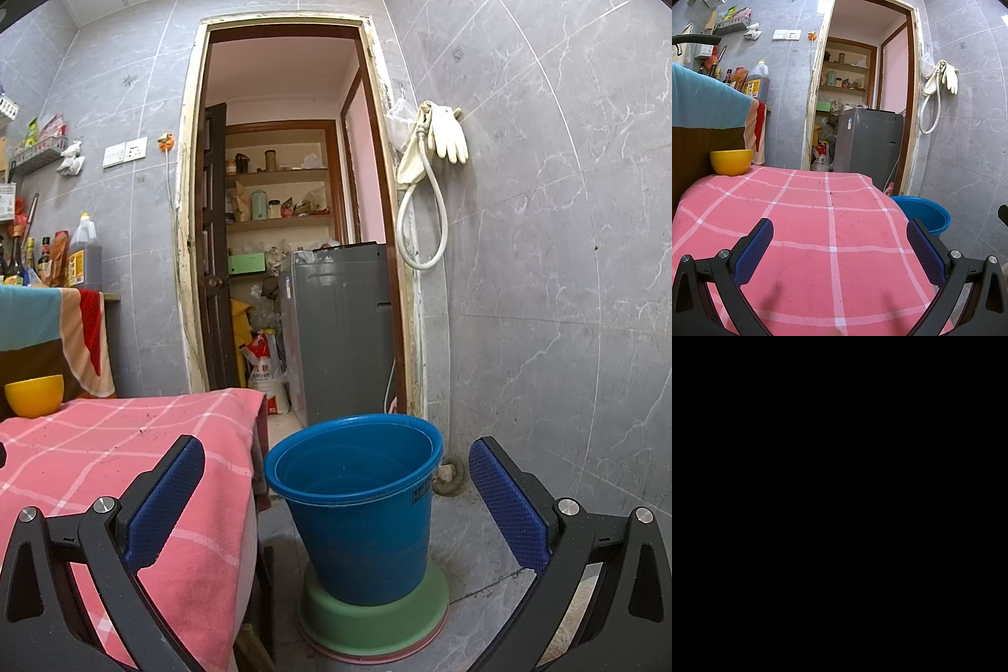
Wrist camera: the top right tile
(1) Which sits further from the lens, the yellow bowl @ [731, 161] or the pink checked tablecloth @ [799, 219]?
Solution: The yellow bowl
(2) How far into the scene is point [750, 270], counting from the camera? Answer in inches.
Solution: Roughly 2.4in
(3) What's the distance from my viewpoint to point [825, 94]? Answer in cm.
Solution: Roughly 203.3cm
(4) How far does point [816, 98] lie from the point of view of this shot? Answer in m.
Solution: Roughly 0.868m
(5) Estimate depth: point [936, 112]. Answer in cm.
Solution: Roughly 89.3cm
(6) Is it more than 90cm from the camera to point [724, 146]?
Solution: No
